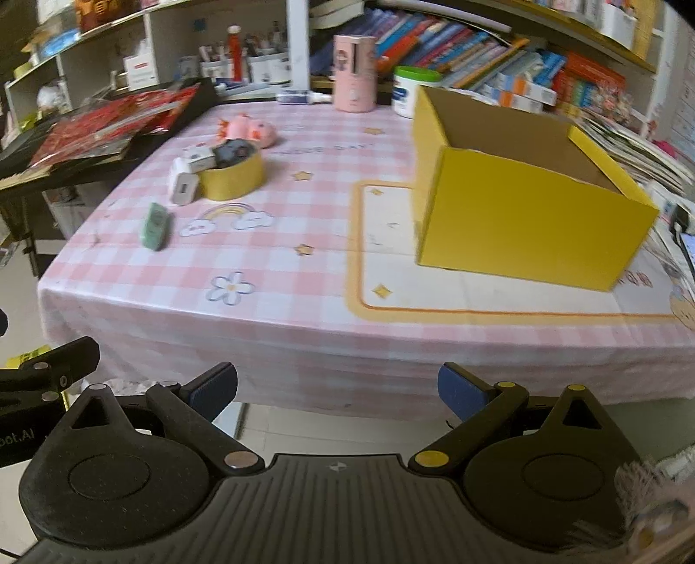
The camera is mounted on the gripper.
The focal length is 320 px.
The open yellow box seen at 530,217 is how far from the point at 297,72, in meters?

0.604 metres

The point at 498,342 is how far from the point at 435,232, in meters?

0.105 metres

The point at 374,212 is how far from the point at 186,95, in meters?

0.515 metres

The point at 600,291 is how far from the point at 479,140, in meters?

0.251 metres

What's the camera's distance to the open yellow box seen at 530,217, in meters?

0.229 metres

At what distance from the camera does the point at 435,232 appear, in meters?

0.260 metres

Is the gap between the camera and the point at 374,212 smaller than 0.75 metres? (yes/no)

Yes

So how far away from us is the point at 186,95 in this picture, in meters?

0.542 metres

